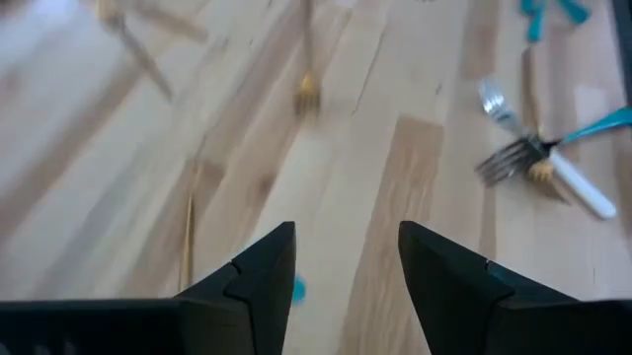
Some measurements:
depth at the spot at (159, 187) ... 274 mm
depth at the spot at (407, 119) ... 322 mm
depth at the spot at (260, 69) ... 347 mm
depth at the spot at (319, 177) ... 287 mm
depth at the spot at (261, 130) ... 308 mm
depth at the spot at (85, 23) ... 369 mm
